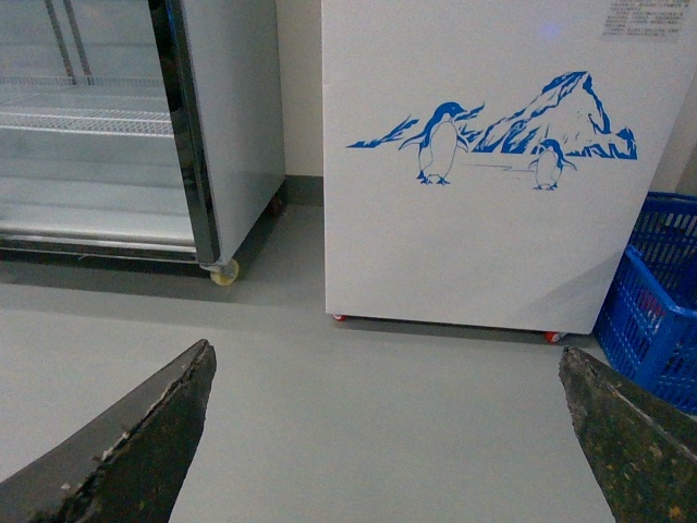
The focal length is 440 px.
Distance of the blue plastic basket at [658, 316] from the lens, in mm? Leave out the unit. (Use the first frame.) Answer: 681
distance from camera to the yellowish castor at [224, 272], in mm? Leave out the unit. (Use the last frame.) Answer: 962
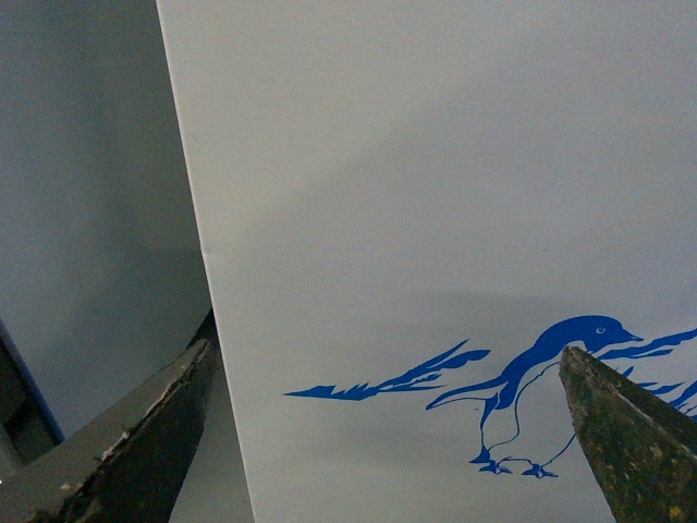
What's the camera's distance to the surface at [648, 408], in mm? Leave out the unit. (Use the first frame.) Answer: 76
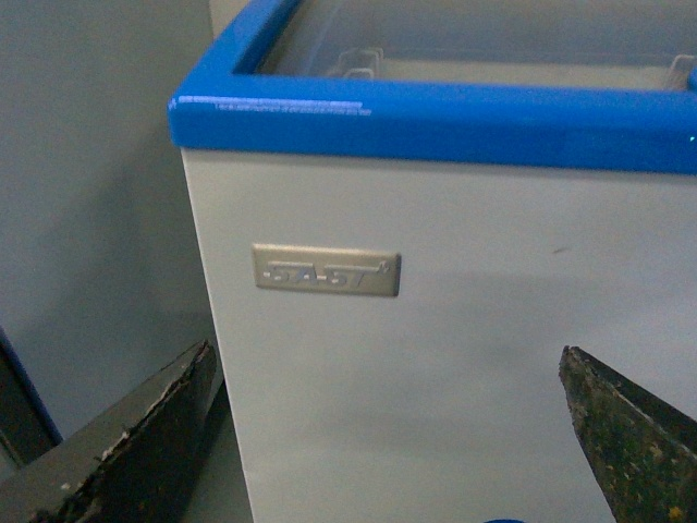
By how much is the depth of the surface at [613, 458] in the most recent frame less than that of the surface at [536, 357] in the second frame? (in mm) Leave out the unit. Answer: 141
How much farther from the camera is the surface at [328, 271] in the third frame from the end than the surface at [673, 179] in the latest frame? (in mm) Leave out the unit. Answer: 614
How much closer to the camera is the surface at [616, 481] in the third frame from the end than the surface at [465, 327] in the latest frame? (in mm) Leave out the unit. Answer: 156
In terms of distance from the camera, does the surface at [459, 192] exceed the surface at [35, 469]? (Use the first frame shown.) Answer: Yes
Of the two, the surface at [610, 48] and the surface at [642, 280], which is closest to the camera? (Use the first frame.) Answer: surface at [610, 48]
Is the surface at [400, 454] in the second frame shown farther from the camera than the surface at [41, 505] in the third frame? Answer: Yes
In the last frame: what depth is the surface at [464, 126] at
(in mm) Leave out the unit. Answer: 186
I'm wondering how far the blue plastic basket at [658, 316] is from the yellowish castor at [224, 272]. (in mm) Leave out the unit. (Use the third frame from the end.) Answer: 816
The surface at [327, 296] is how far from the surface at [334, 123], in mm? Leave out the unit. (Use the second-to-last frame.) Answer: 84
